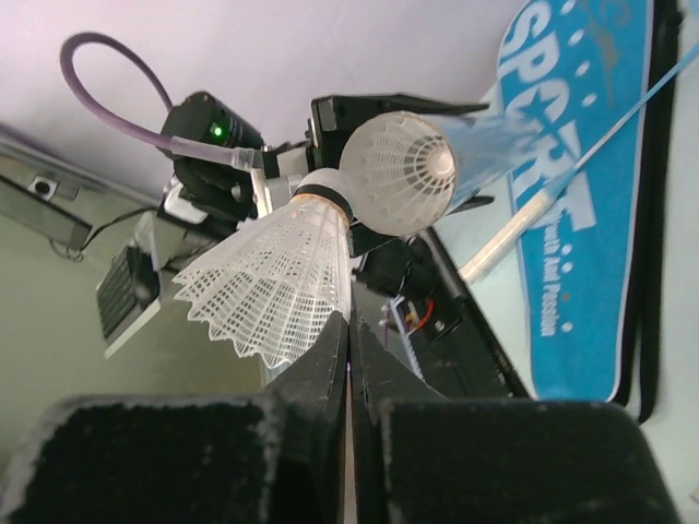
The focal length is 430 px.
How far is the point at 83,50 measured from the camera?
662mm

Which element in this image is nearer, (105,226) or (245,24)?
(245,24)

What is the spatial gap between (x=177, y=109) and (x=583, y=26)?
618 millimetres

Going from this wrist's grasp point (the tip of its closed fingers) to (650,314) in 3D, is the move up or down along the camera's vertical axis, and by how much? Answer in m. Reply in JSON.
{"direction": "down", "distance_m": 0.036}

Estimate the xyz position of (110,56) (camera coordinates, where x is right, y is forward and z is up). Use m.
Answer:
(-0.389, 0.675, 0.334)

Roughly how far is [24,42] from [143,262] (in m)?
0.381

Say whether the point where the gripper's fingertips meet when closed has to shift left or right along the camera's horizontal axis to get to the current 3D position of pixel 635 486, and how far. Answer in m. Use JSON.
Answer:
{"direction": "right", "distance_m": 0.021}

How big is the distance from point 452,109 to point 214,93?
0.582 m

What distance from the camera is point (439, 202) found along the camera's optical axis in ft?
0.722

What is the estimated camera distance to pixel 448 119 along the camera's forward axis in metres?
0.239

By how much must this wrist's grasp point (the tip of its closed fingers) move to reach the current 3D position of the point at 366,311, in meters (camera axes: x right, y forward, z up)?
(0.025, 0.691, -0.075)

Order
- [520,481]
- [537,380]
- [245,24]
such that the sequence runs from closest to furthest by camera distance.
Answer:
[520,481]
[537,380]
[245,24]

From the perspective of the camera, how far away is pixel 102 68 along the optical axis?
2.245 feet

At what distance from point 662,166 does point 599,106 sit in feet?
0.435

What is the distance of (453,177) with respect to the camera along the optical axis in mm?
215

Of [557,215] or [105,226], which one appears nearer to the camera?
[557,215]

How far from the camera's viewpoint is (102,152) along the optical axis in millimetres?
780

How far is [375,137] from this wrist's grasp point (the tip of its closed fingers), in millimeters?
119

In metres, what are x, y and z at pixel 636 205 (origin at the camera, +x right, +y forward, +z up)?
(0.323, 0.484, 0.068)

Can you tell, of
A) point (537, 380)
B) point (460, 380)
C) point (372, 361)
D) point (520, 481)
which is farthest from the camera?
point (460, 380)

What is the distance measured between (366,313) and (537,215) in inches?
14.99

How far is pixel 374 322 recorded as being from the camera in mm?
808

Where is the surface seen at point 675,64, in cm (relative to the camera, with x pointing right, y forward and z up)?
(38.8, 51.1, 24.1)

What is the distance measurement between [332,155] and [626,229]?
0.380m

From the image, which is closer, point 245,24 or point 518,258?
point 518,258

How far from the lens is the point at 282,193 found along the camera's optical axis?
0.800 feet

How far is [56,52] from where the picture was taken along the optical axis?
0.659 m
